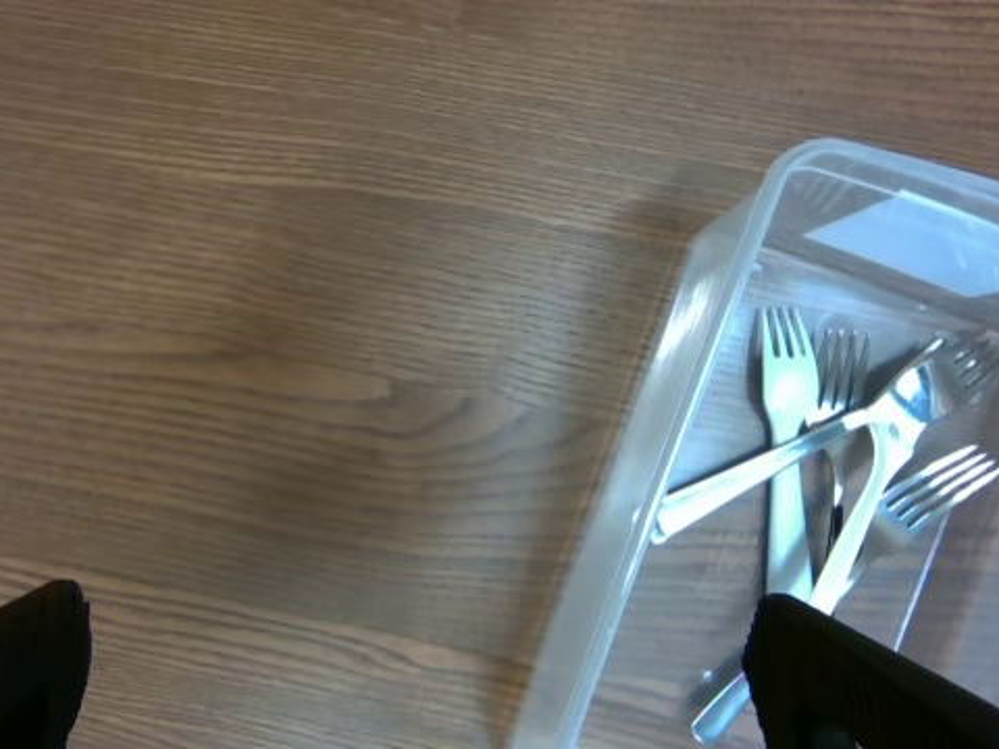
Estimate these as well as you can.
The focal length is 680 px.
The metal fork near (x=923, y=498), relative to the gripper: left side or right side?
right
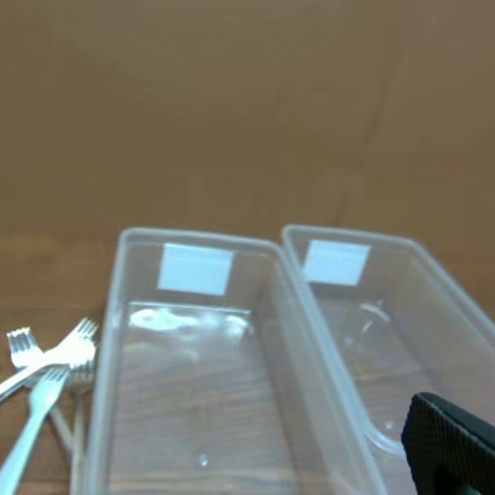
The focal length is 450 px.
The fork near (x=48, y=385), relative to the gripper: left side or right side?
left
